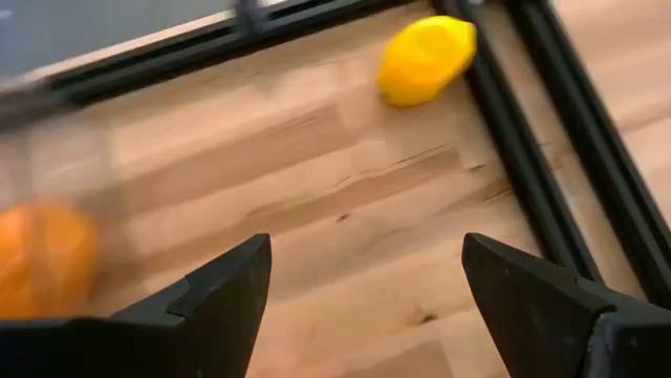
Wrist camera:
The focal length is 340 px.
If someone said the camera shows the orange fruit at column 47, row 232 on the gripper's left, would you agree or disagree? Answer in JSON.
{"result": "agree"}
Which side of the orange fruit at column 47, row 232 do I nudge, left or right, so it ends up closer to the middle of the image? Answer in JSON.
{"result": "left"}
